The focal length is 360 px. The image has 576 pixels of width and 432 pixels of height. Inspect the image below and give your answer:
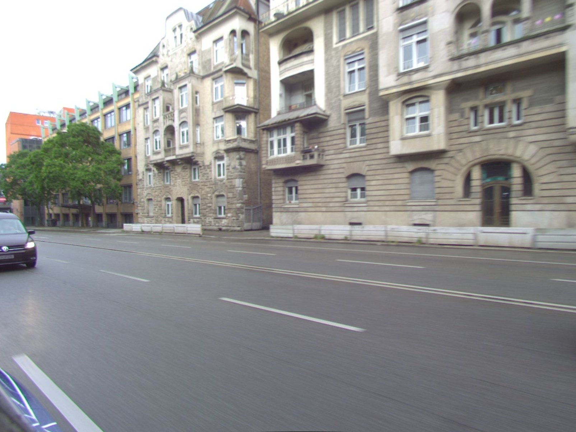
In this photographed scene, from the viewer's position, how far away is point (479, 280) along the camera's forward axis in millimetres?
7682

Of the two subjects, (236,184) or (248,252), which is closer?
(248,252)

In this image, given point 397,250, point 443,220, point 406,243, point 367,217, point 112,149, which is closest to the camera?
point 397,250

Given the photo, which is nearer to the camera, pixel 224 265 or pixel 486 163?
pixel 224 265

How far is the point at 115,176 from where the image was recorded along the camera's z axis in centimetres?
5081

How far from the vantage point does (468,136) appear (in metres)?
17.4

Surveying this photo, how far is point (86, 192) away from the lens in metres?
46.9

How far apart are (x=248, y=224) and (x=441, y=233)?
58.4ft

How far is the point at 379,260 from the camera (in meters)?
11.6

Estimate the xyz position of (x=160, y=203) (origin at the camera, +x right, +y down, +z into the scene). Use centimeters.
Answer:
(-1373, -129, 3934)

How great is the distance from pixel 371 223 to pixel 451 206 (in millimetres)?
4835

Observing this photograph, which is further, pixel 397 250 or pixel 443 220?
pixel 443 220

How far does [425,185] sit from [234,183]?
53.6ft

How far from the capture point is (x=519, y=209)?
1597cm

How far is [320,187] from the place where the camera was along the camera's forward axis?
78.7 feet

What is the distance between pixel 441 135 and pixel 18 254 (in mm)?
18057

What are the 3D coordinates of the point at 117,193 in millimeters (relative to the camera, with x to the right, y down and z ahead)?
(-23281, -3026, 50238)

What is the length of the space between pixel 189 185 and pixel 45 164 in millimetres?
23609

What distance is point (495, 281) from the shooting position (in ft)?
24.3

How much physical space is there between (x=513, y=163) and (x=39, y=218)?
82.7m

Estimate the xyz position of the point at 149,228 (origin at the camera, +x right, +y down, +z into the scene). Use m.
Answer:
(-13.26, 1.19, 35.29)

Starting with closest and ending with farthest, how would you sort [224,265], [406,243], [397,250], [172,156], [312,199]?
[224,265] < [397,250] < [406,243] < [312,199] < [172,156]

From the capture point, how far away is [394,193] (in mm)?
20234
